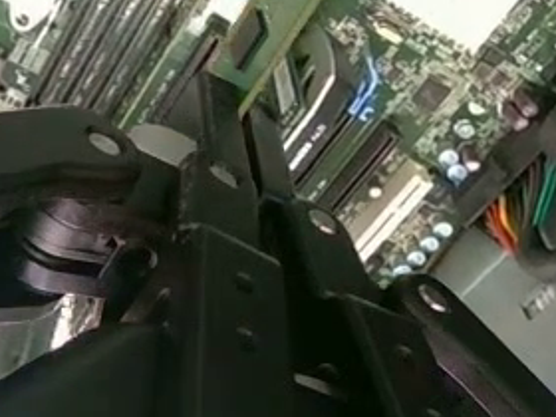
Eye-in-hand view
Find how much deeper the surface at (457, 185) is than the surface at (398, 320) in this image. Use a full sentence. Compared with the surface at (398, 320), the surface at (457, 185) is farther from the lens by 238 mm.
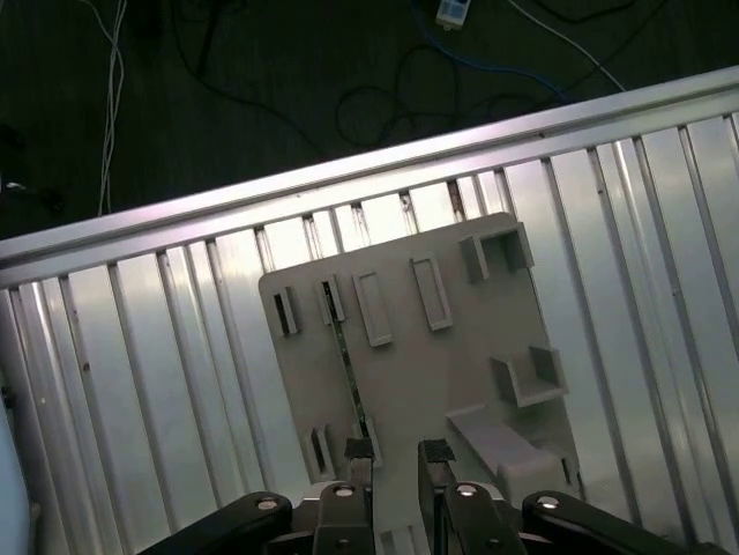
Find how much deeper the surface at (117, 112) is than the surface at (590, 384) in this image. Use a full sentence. Compared with the surface at (590, 384), the surface at (117, 112) is farther from the lens by 840 mm.
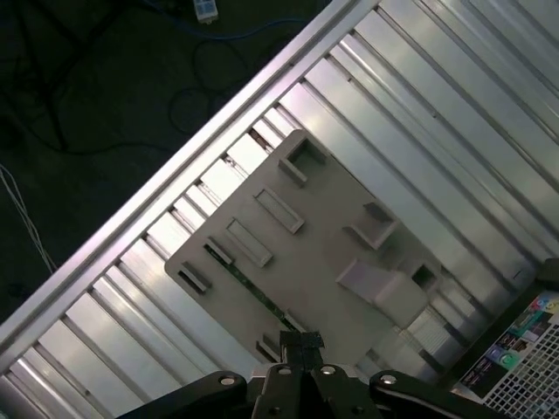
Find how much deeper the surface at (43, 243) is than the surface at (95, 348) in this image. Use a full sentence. Compared with the surface at (95, 348), the surface at (43, 243) is farther from the lens by 821 mm.
